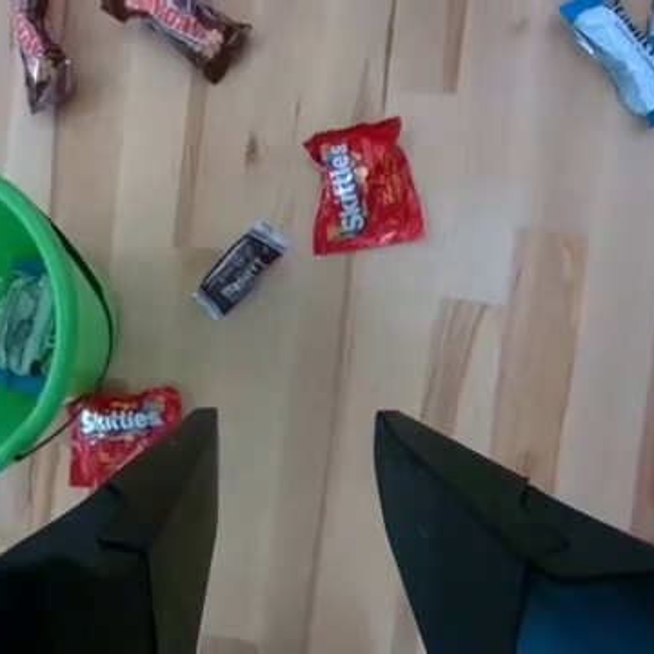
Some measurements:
Grasp planning: width of the small red packet near (371, 206)?
6 cm.
camera to the small dark sweet near (209, 37) distance pls
38 cm.
